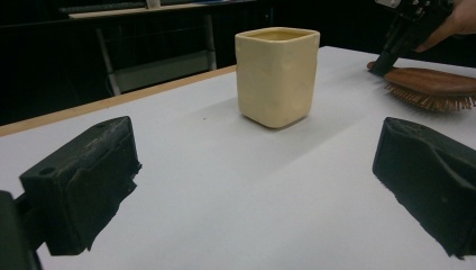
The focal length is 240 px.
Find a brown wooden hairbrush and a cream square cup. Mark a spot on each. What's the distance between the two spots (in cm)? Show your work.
Brown wooden hairbrush: pixel (432, 84), depth ≈ 32.0 cm
Cream square cup: pixel (276, 75), depth ≈ 27.3 cm
Gap across the image ≈ 21.5 cm
Depth gap = 32.0 − 27.3 = 4.7 cm
Straight-line distance = √(gap across the image² + depth gap²) = √(21.5² + 4.7²) = 22.0 cm
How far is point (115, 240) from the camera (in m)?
0.186
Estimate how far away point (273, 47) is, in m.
0.259
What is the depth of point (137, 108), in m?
0.398
